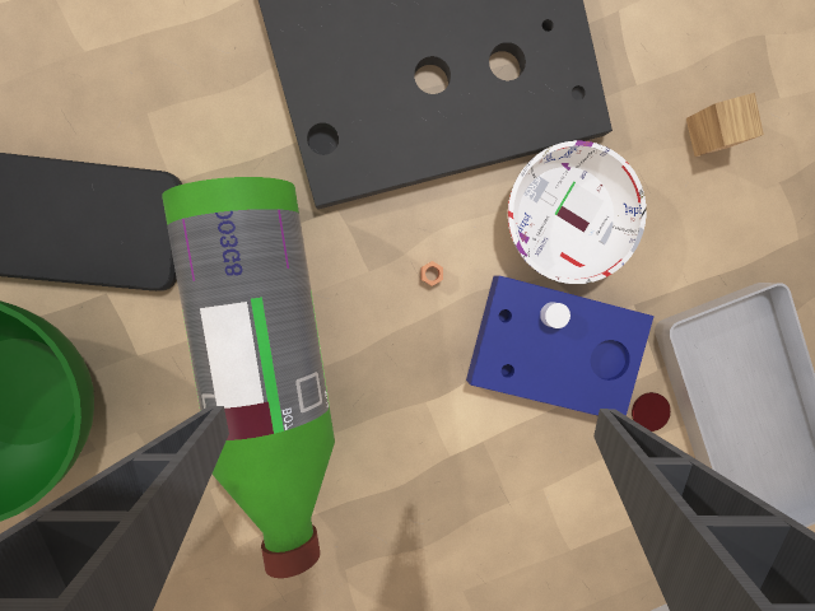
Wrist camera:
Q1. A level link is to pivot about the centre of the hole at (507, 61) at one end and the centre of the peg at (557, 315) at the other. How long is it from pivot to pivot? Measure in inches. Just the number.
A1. 5.9

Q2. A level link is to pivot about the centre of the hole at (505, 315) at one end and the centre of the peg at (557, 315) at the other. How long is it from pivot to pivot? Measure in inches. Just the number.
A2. 1.1

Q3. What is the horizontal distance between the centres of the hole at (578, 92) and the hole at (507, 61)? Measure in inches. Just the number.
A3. 1.8

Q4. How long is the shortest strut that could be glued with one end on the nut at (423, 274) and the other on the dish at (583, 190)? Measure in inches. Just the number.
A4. 1.7

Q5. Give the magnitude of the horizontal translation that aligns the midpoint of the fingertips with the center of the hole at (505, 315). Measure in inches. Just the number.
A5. 2.7

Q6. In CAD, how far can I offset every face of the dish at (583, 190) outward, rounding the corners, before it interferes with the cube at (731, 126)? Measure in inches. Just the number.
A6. 2.1

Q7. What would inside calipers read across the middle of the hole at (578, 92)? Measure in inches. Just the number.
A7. 0.3

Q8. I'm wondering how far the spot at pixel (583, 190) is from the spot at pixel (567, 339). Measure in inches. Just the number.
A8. 3.6

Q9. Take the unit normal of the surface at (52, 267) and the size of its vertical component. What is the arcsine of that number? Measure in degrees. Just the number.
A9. 90

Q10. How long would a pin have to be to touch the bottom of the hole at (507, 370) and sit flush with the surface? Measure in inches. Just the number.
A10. 0.3

